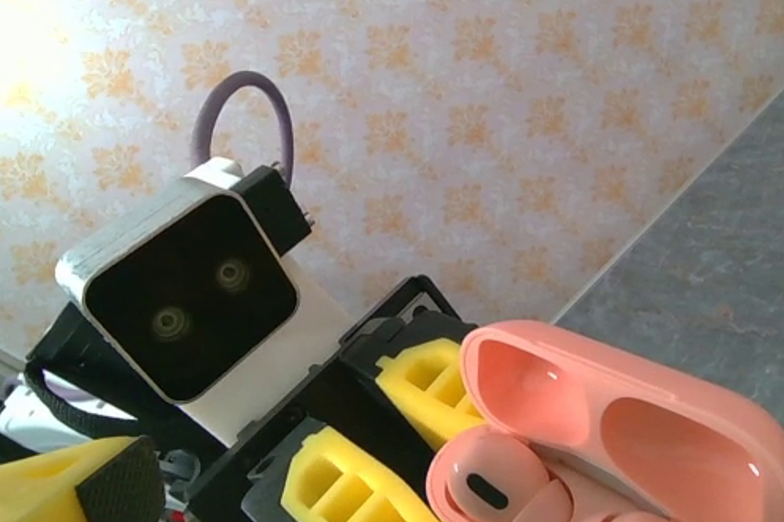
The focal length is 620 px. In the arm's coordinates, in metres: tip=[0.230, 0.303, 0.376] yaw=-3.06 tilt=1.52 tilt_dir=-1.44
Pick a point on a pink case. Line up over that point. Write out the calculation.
Pink case: at (679, 445)
Spot straight below the gripper: (509, 498)
Offset right in the picture ≈ 0.026 m
Offset up in the picture ≈ 0.001 m
Picture right, in the arm's axes = (cos(yaw), sin(yaw)) = (cos(-3.06), sin(-3.06)) = (-0.997, -0.082)
Picture up, in the arm's axes = (-sin(yaw), cos(yaw)) = (0.082, -0.997)
Move = offset right * picture right + offset up * picture up = 0.026 * (-0.997, -0.082) + 0.001 * (0.082, -0.997) = (-0.026, -0.003) m
New position = tip + move = (0.230, 0.303) + (-0.026, -0.003) = (0.204, 0.300) m
Distance to move = sqrt((-0.026)^2 + (-0.003)^2) = 0.026 m
Already lined up (within 0.02 m)? 0.026 >= 0.02, so no
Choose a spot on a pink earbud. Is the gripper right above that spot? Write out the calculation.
Pink earbud: at (504, 488)
Spot straight below the gripper: (509, 498)
Offset right in the picture ≈ -0.001 m
Offset up in the picture ≈ 0.002 m
Picture right, in the arm's axes = (cos(yaw), sin(yaw)) = (cos(-3.06), sin(-3.06)) = (-0.997, -0.082)
Picture up, in the arm's axes = (-sin(yaw), cos(yaw)) = (0.082, -0.997)
Move = offset right * picture right + offset up * picture up = -0.001 * (-0.997, -0.082) + 0.002 * (0.082, -0.997) = (0.001, -0.002) m
New position = tip + move = (0.230, 0.303) + (0.001, -0.002) = (0.231, 0.301) m
Distance to move = sqrt(0.001^2 + (-0.002)^2) = 0.002 m
Lined up (within 0.02 m)? 0.002 < 0.02, so yes
